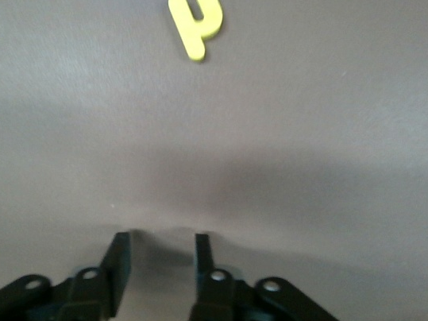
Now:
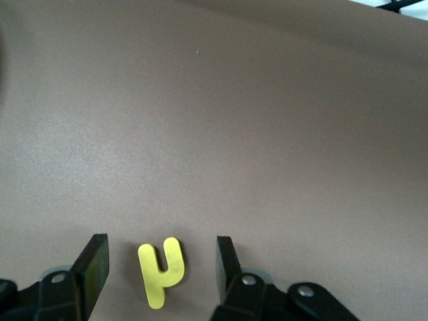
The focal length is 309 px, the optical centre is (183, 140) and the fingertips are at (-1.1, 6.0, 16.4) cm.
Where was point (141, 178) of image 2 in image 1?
out of view
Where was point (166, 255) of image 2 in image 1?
[199, 3]
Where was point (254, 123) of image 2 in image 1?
out of view
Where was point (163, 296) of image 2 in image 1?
[203, 46]
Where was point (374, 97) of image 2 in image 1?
out of view
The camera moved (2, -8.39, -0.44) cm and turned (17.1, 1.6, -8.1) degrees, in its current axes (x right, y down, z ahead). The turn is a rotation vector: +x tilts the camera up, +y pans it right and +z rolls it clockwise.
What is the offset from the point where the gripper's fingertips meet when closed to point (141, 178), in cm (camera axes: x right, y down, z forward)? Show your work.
Match in image 1: out of view, so can't triangulate
Depth by eye ≈ 18.8 cm
Right of the camera = (x − centre x) × depth / focal length = (141 − 183) × 18.8 / 309 = -2.6 cm
Down from the camera = (y − centre y) × depth / focal length = (178 − 140) × 18.8 / 309 = 2.3 cm
From the fingertips = (right, down, depth) − fingertips = (-2.6, 2.3, 18.8) − (-1.1, 6.0, 16.4) = (-1.5, -3.7, 2.4) cm
Would the fingertips close on that exact spot? no
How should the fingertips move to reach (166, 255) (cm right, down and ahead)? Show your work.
Match in image 1: (199, 3)
Lens distortion: small
Corrected for the turn = (199, 3) rotated by (-17.1, -1.6, 8.1) degrees = (201, 106)
Disparity in y = 106 − 255 = -149 px
Pixels from centre = 106 − 140 = -34 px
Depth = (focal length × move down − pixels from centre × move ahead) / disparity = (309 × (-8.39) − (-34) × (-0.44)) / (-149) = (-2592.51 − 14.96) / (-149) = -2607.47 / (-149) = 17.5 cm
Right of the camera = (x − centre x) × depth / focal length = (166 − 183) × 17.5 / 309 = -1.0 cm
Down from the camera = (y − centre y) × depth / focal length = (255 − 140) × 17.5 / 309 = 6.5 cm
From the fingertips = (right, down, depth) − fingertips = (-1.0, 6.5, 17.5) − (-1.1, 6.0, 16.4) = (0.1, 0.5, 1.1) cm
Would the fingertips close on that exact spot? maybe
